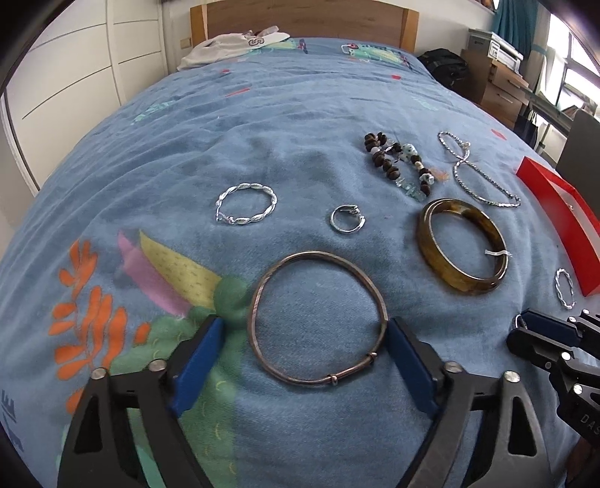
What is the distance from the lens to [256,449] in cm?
6.9

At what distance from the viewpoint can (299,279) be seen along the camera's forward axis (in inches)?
4.54

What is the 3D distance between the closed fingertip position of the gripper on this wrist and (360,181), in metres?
0.099

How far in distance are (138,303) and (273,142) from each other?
0.525ft

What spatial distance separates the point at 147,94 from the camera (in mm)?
454

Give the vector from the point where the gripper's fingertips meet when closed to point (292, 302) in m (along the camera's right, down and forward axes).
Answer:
(-0.006, -0.013, -0.022)

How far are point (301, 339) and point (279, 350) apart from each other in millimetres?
11

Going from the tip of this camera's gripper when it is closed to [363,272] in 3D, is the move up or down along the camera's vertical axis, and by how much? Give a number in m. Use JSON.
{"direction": "up", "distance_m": 0.026}

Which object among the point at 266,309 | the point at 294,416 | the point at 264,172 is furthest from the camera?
the point at 264,172

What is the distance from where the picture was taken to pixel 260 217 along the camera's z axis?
13.5 cm

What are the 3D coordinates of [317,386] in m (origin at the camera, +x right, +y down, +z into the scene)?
(0.005, 0.056, 0.088)

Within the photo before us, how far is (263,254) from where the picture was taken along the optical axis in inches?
4.78

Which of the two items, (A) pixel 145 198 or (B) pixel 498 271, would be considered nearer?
(B) pixel 498 271

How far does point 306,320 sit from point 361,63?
1.011 meters

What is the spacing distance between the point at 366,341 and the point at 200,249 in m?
0.100

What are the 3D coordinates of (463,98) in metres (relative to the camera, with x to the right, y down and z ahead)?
(0.609, -0.604, 0.575)

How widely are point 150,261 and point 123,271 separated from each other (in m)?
0.022

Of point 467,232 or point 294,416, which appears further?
point 467,232

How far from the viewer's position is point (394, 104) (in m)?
0.287

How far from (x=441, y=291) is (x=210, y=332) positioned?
120 millimetres

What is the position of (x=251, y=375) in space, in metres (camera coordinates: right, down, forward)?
(-0.023, 0.051, 0.088)

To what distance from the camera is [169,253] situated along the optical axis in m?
0.118

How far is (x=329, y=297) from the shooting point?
0.111 meters

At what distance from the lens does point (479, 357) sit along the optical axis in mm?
89

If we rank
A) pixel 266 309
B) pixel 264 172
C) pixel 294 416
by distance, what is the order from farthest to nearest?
1. pixel 264 172
2. pixel 266 309
3. pixel 294 416

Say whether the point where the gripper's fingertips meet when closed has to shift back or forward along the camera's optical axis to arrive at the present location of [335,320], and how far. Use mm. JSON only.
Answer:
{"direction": "back", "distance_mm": 26}

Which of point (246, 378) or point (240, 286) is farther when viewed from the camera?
point (240, 286)
